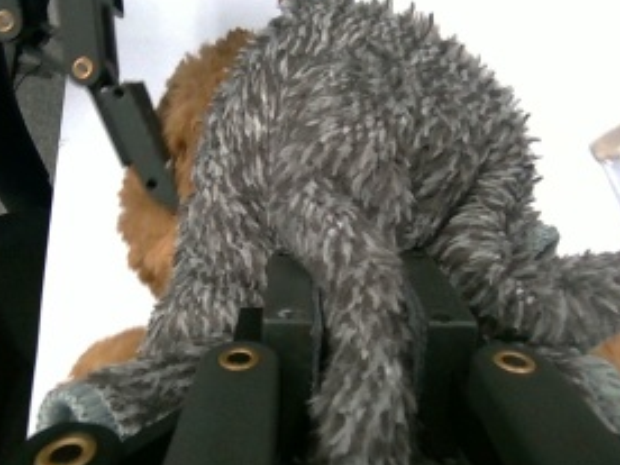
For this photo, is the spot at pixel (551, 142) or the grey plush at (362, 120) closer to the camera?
the grey plush at (362, 120)
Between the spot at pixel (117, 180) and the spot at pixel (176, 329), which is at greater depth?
the spot at pixel (117, 180)
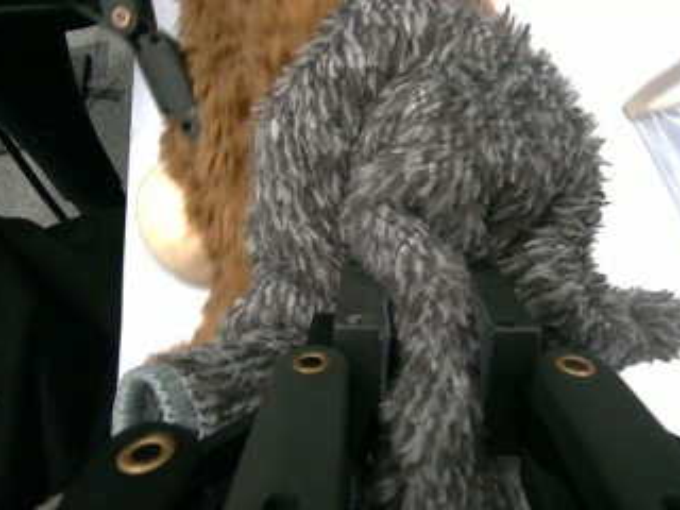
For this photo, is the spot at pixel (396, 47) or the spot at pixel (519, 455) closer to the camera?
the spot at pixel (519, 455)
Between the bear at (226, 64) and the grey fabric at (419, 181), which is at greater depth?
the bear
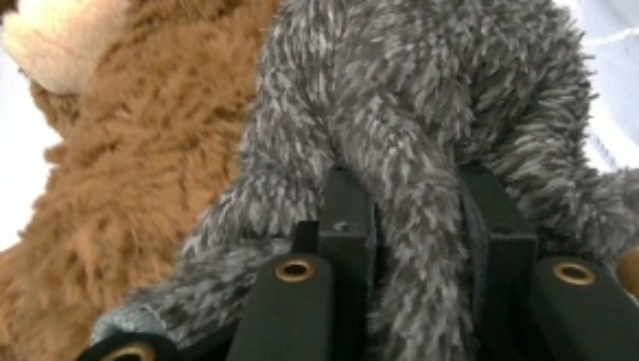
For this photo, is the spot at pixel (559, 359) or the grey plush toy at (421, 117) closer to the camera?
the spot at pixel (559, 359)
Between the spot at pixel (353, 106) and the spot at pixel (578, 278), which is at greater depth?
the spot at pixel (353, 106)
